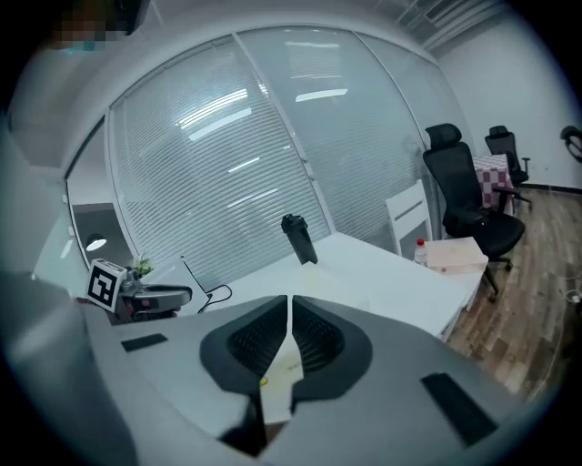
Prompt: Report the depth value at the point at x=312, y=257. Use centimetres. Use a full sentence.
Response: The point at x=312, y=257 sits 51.3 cm from the camera.

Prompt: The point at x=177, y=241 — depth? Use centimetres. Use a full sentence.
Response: The point at x=177, y=241 has a depth from the camera of 61.3 cm.

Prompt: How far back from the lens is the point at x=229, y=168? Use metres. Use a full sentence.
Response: The distance from the camera to the point at x=229, y=168 is 0.612 m.

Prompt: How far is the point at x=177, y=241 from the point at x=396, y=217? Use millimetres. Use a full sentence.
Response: The distance of the point at x=177, y=241 from the point at x=396, y=217 is about 1187 mm.

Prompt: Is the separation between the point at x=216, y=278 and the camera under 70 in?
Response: Yep

